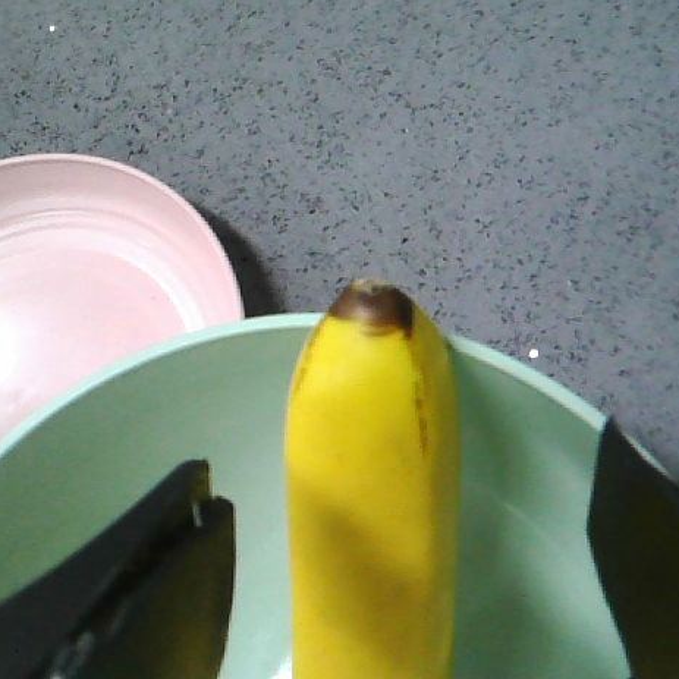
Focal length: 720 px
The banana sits 1.0 in from the gripper's fingertips.
